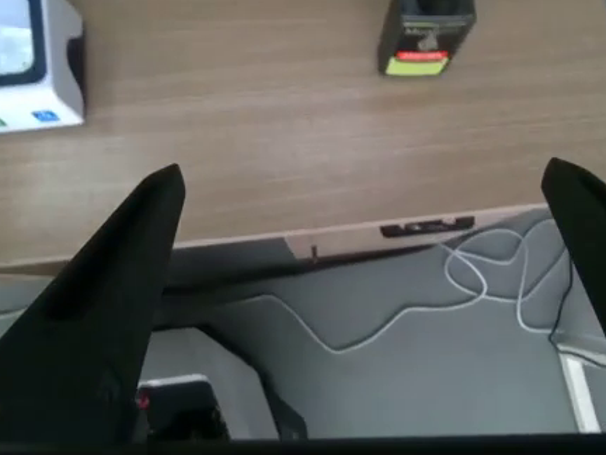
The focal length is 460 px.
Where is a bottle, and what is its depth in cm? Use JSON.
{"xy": [431, 14], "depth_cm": 34.1}
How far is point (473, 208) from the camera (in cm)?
42.4
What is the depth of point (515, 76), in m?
0.45
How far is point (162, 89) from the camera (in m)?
0.42
